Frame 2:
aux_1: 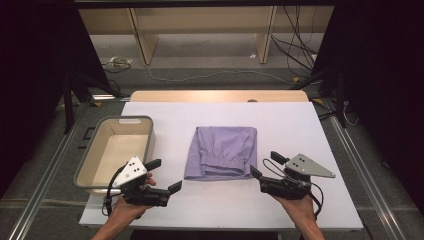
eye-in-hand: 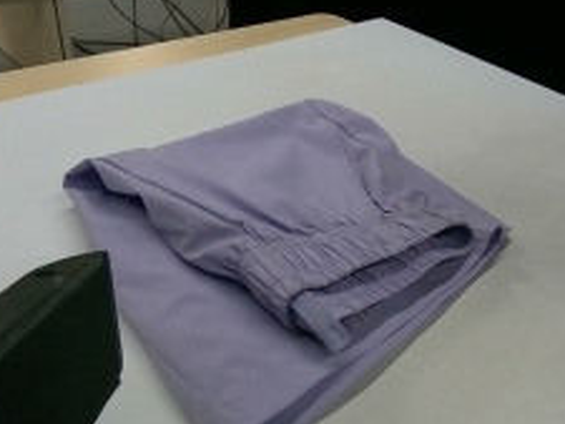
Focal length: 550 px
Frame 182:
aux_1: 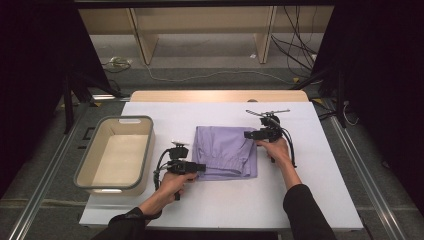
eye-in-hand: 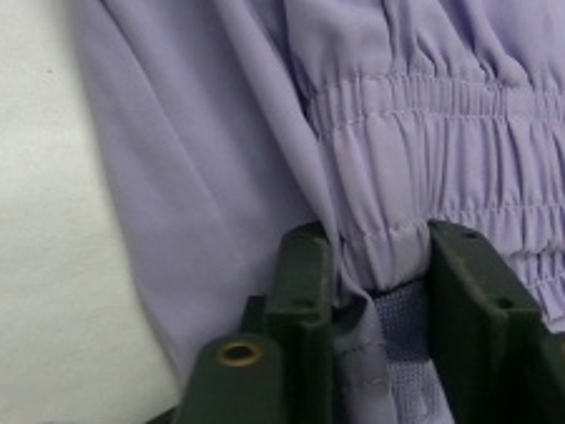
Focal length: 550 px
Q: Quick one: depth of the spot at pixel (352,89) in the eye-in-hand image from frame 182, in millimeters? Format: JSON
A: {"result_mm": 105}
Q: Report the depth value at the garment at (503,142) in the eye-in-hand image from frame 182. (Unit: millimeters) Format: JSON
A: {"result_mm": 134}
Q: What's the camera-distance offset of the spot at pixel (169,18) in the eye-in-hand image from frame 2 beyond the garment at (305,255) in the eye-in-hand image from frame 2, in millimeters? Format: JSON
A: {"result_mm": 1568}
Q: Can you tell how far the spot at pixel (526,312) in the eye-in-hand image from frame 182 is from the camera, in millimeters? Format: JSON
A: {"result_mm": 70}
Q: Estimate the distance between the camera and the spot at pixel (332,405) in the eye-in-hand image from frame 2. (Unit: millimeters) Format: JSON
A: {"result_mm": 248}
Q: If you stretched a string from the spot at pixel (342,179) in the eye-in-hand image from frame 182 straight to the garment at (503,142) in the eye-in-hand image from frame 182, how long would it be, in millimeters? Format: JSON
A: {"result_mm": 58}
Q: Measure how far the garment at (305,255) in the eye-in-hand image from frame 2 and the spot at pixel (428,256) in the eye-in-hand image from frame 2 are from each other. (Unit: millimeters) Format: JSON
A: {"result_mm": 73}
